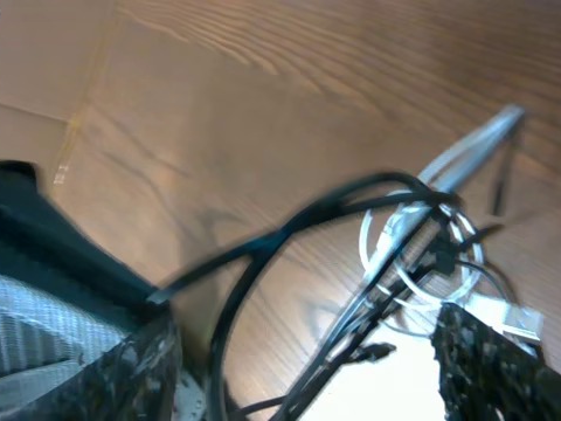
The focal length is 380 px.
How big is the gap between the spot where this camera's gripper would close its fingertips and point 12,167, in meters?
0.121

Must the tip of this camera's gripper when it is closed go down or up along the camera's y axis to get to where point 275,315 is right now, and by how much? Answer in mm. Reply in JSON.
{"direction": "down", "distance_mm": 88}

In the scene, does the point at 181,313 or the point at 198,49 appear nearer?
the point at 181,313

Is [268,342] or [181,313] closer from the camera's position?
[268,342]

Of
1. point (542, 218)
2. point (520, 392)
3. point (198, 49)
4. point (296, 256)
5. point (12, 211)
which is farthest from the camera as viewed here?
point (198, 49)

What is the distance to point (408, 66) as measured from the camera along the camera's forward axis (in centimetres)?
37.5

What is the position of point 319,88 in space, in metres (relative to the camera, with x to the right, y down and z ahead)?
(0.046, -0.143, 0.442)

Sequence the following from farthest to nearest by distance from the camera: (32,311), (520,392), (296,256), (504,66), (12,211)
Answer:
(296,256)
(504,66)
(12,211)
(32,311)
(520,392)

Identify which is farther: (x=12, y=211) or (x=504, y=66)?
(x=504, y=66)

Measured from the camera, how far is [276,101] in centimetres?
48.4

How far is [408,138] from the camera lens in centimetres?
36.7

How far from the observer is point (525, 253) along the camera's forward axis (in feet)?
0.966

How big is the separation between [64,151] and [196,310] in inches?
22.47

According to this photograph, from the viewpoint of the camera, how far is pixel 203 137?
22.31 inches

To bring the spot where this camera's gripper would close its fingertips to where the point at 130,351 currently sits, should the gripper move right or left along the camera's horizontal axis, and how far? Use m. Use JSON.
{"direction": "left", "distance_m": 0.033}

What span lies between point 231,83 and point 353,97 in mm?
205

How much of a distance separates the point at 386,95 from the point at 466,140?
9.8 cm

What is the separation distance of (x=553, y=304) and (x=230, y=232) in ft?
1.181

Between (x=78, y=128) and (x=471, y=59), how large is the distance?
2.613 ft

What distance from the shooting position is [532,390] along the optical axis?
6.0 centimetres

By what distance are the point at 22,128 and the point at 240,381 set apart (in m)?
0.702

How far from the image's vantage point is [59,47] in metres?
0.772

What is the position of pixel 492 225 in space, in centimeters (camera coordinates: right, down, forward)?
(17.9, 1.2, 31.2)

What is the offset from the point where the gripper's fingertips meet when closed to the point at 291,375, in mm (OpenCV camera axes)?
(9, 150, 328)

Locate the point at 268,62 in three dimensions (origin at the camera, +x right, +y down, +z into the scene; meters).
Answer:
(-0.016, -0.195, 0.501)

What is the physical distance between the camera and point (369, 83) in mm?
401

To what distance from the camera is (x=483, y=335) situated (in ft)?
0.246
